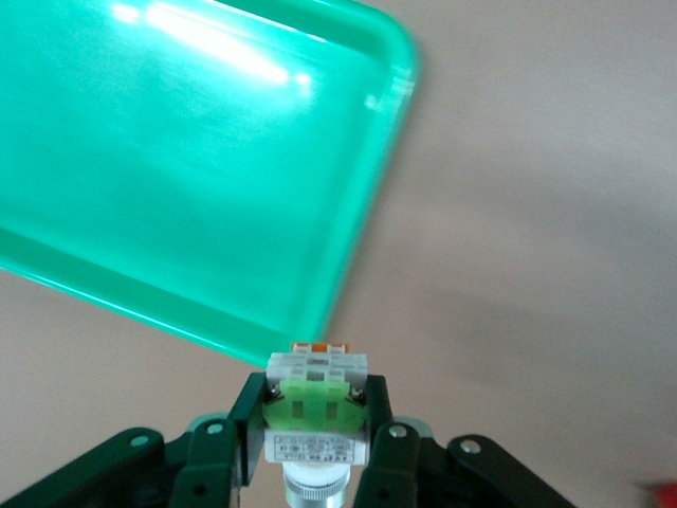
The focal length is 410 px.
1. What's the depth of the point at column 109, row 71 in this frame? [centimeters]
27.7 centimeters
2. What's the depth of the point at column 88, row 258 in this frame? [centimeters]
33.0 centimeters
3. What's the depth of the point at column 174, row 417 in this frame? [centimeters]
37.6 centimeters
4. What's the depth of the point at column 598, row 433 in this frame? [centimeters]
32.5 centimeters
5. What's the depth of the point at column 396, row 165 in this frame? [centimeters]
27.5 centimeters
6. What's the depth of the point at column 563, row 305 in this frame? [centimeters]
29.4 centimeters
